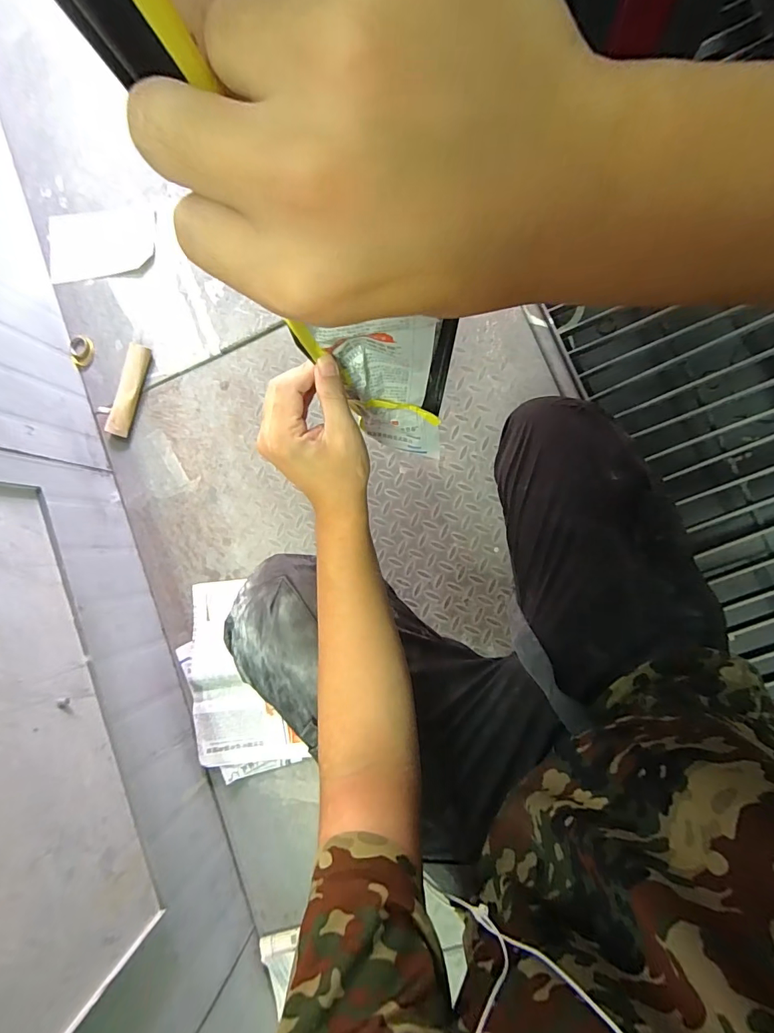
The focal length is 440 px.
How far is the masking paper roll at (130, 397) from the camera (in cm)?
89.2
